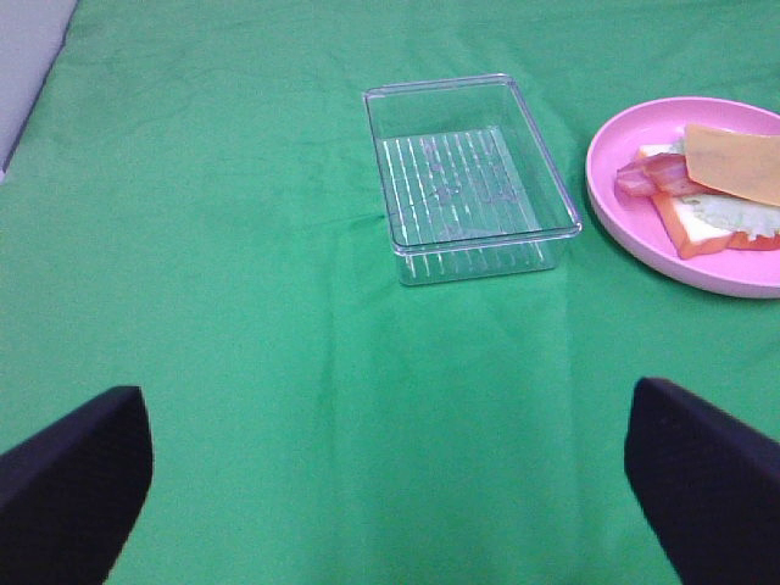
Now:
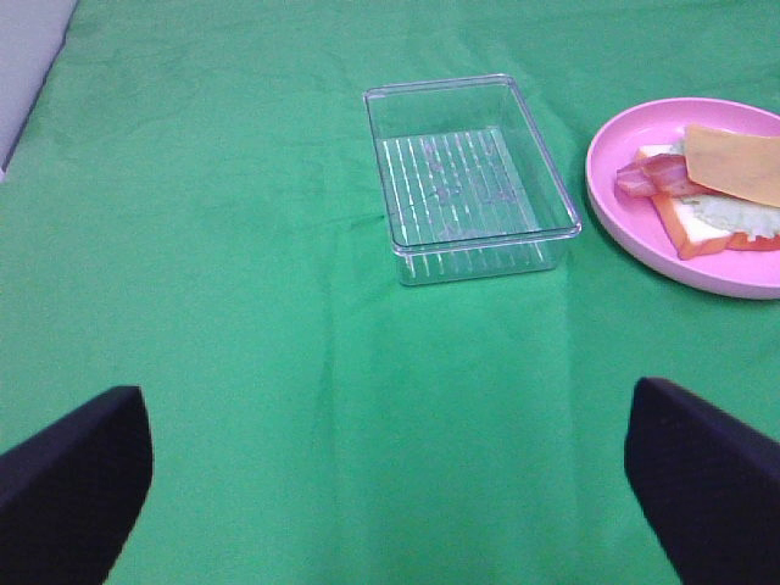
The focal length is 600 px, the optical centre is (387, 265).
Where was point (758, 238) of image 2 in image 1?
[759, 237]
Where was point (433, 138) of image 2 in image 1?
[433, 138]
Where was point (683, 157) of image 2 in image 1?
[682, 157]
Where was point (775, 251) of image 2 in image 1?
[775, 251]
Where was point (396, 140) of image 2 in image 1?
[396, 140]
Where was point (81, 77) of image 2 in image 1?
[80, 78]
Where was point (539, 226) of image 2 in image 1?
[539, 225]
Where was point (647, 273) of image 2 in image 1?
[648, 273]
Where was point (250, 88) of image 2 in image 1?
[250, 88]
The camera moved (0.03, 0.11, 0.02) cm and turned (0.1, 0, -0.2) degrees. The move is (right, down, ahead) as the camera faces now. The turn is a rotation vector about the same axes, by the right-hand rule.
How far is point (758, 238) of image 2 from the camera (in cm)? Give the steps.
In image 1: (759, 237)
Lens distortion: small
Corrected for the turn = (759, 237) rotated by (-0.1, 0, 0.2) degrees = (759, 239)
Shift in x = 759 - 758 = 1 px, too small to triangulate
Depth ≈ 44.4 cm
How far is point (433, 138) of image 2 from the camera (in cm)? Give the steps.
In image 1: (433, 138)
Lens distortion: small
Corrected for the turn = (433, 138) rotated by (-0.1, 0, 0.2) degrees = (433, 139)
Shift in y = 139 - 138 = 1 px, too small to triangulate
Depth ≈ 55.3 cm
